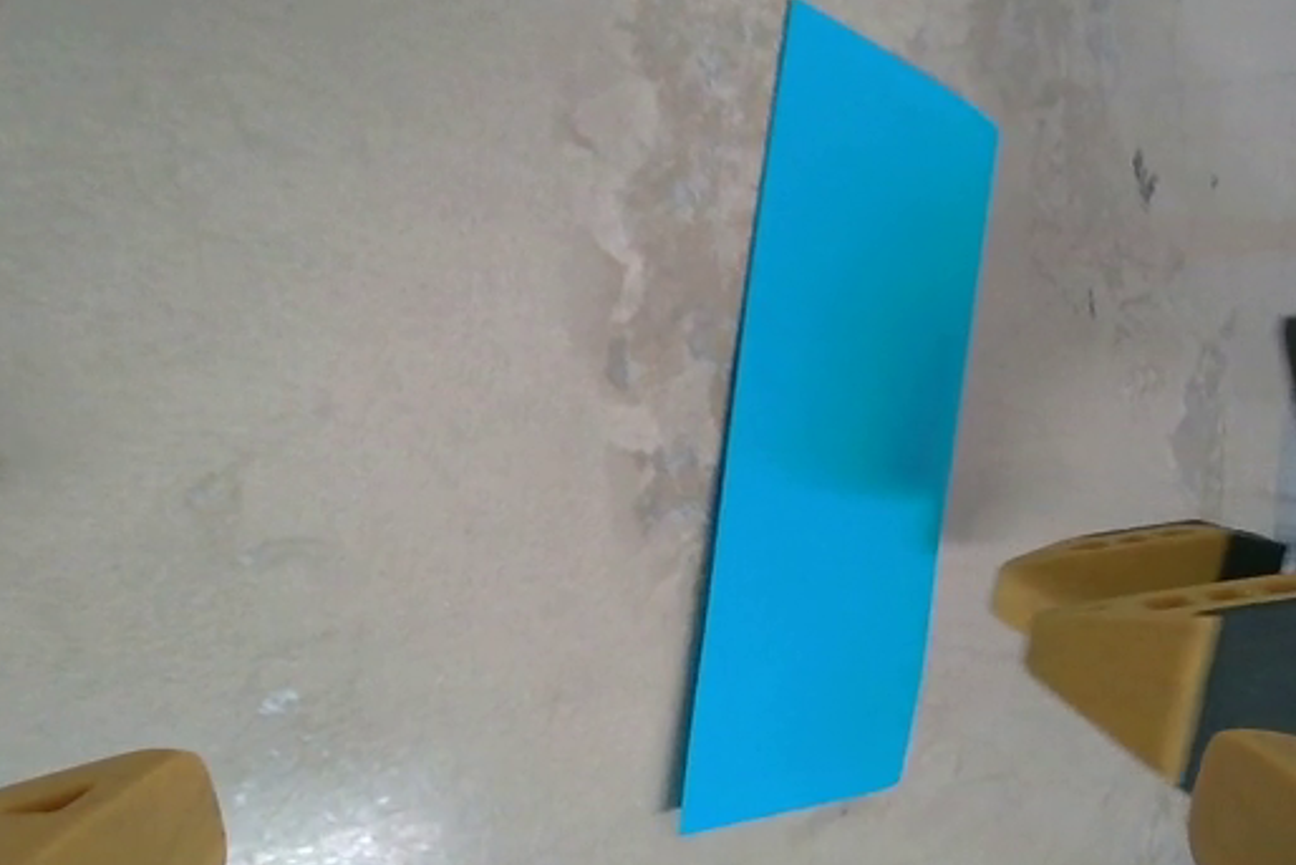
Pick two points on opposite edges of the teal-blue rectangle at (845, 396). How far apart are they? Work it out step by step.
True span ~ 20.5 cm
Edges: (787, 810), (894, 56)
Span in the image = sqrt((894 - 787)**2 + (810 - 56)**2) = 762 px
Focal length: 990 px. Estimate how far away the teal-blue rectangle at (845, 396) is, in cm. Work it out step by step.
Distance from the camera = focal length * true span / span in the image = 990 * 20.5 / 762 = 26.6 cm
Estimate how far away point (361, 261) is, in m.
0.16
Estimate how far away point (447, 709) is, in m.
0.18
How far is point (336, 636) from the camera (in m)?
0.16
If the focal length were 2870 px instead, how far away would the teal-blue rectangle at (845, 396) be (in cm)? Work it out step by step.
Distance from the camera = focal length * true span / span in the image = 2870 * 20.5 / 762 = 77.2 cm
